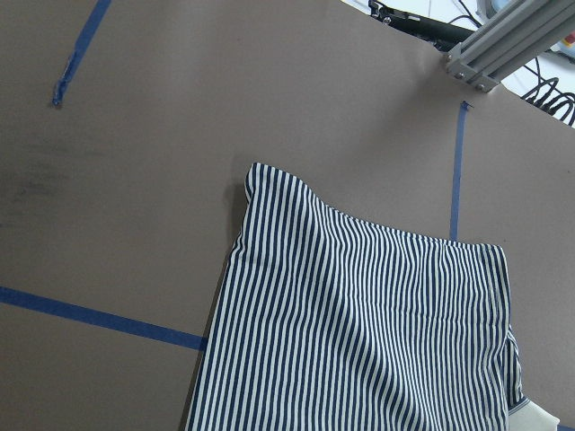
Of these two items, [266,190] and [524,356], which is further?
[524,356]

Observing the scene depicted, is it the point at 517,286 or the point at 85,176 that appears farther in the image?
the point at 517,286

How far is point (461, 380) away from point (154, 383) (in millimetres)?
280

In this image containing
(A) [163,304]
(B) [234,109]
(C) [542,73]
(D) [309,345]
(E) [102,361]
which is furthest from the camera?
(C) [542,73]

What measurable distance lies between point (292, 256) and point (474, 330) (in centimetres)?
20.8

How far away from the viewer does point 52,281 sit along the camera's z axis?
295 millimetres

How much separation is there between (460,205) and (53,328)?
1.337 ft

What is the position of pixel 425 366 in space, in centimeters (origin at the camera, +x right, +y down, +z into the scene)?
(12.7, 13.8, 38.7)

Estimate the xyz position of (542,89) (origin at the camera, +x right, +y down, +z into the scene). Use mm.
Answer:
(430, -218, 704)

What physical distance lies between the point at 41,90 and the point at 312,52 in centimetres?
26.1

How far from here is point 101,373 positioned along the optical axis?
0.953 feet

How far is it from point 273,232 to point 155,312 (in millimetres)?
115

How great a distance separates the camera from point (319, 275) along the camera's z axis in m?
0.364

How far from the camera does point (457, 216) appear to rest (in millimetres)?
461

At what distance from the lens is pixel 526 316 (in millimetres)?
460

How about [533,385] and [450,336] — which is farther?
[533,385]

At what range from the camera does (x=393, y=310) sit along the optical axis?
1.294 ft

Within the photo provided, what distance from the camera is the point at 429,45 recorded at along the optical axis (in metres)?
0.520

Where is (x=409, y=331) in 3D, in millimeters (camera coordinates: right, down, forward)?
(114, 107, 394)

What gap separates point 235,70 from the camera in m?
0.404

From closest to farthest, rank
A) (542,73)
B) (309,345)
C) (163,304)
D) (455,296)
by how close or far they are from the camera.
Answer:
(163,304), (309,345), (455,296), (542,73)

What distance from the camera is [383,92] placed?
469mm

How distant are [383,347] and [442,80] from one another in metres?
0.334
